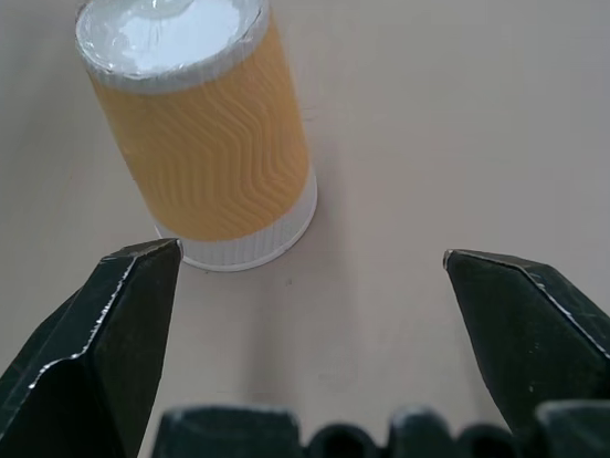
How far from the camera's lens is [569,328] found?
0.215 feet

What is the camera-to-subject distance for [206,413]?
51 mm

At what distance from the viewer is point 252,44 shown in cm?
11.4

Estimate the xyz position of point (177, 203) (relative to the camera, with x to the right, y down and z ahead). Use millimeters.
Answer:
(-42, -9, 141)

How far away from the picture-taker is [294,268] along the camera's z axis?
0.552 ft

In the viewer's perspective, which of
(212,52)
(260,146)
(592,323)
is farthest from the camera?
(260,146)

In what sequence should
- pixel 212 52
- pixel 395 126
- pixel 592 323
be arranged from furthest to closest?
1. pixel 395 126
2. pixel 212 52
3. pixel 592 323

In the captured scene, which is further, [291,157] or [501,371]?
[291,157]

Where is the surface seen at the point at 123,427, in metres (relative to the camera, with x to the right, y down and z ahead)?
(-0.027, 0.030, 0.063)

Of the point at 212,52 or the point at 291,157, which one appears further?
the point at 291,157

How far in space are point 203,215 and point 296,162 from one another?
0.038 metres

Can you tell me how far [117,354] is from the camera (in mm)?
62

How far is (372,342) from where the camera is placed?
0.494 feet

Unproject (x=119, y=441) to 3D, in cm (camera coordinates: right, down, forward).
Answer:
(-2.7, 3.2, 6.3)

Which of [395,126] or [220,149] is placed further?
[395,126]

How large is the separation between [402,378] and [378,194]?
75 mm

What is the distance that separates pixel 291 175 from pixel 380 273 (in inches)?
1.95

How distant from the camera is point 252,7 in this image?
0.383 ft

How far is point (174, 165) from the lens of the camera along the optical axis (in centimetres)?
12.8

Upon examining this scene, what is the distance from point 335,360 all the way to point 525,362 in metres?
0.081

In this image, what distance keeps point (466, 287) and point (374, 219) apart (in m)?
0.082

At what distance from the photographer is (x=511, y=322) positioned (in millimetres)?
79
